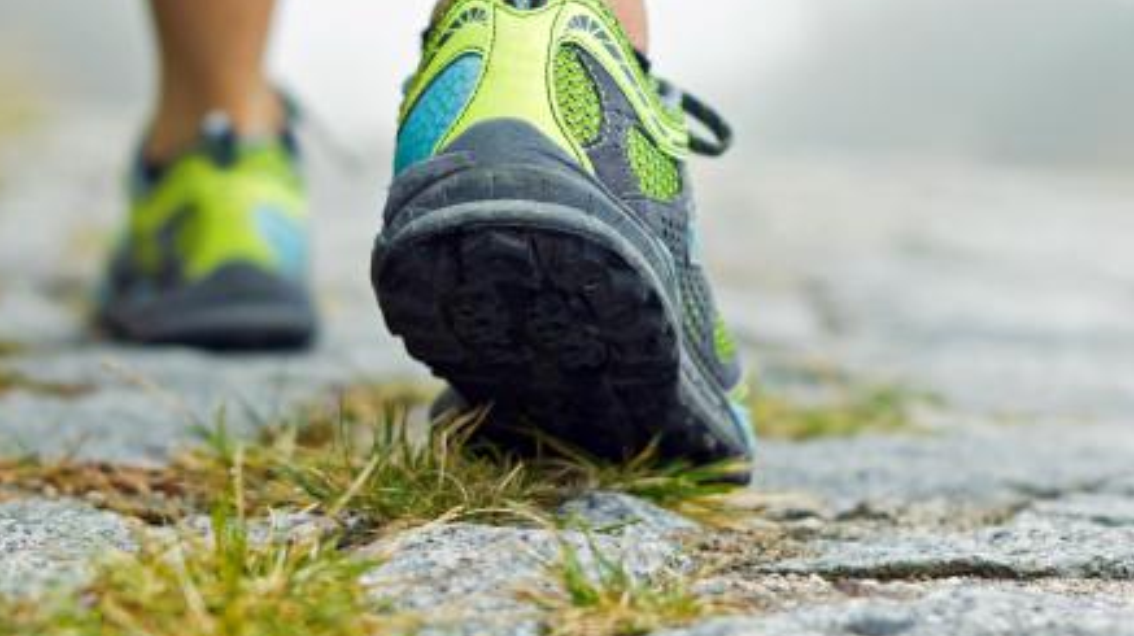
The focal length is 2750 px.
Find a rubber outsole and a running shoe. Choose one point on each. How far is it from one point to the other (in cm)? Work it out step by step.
Rubber outsole: pixel (551, 330), depth: about 75.2 cm
Running shoe: pixel (559, 221), depth: about 73.5 cm
Difference across the image: about 3.0 cm
Depth difference = 75.2 - 73.5 = 1.7 cm
Distance = sqrt(difference across the image^2 + depth difference^2) = sqrt(3.0^2 + 1.7^2) = 3.4 cm
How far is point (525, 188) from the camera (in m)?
0.739
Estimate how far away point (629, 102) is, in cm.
79.4
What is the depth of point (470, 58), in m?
0.780
